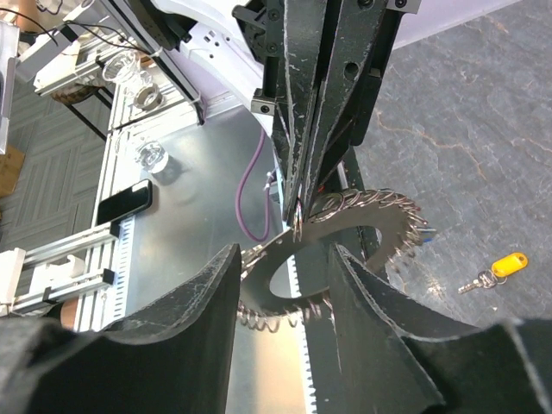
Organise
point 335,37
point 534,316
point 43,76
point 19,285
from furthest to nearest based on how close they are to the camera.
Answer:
point 43,76 → point 19,285 → point 534,316 → point 335,37

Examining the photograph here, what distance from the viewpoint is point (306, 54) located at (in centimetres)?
18.6

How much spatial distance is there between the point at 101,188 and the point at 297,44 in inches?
33.86

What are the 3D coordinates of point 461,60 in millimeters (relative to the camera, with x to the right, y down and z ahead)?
(347, -274, 680)

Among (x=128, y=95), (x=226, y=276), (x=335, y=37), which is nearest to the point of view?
(x=226, y=276)

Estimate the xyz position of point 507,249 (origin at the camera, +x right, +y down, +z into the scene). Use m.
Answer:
(0.323, 0.060, 0.504)

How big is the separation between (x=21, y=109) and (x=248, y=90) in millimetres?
3427

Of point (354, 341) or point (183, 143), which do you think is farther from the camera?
point (183, 143)

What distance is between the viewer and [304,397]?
0.52m

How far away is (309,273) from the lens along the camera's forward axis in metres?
0.60

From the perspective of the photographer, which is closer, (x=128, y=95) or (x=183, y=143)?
(x=183, y=143)

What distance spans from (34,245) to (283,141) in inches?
98.01

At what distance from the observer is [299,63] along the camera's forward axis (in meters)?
0.19

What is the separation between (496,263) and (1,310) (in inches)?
37.26

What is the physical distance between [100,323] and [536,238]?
2.489ft

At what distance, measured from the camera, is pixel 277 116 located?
0.23m

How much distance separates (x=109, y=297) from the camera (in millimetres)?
749

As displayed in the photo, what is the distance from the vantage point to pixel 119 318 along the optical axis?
71.5cm

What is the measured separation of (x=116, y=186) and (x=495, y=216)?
0.80 meters

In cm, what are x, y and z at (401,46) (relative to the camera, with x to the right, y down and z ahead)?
(25.9, -33.1, 75.4)

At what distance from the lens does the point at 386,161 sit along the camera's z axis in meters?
0.64

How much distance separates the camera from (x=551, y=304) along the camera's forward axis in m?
0.45

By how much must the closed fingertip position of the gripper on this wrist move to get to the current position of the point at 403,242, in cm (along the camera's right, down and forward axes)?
(6.5, 0.1, 4.8)

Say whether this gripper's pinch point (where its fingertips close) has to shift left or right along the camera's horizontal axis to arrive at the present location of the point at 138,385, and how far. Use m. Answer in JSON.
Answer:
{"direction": "left", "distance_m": 0.023}

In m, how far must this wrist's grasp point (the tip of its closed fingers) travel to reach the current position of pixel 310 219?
0.05

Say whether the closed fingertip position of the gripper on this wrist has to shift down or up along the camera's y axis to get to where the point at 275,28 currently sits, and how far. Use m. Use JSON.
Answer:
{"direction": "up", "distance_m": 0.115}
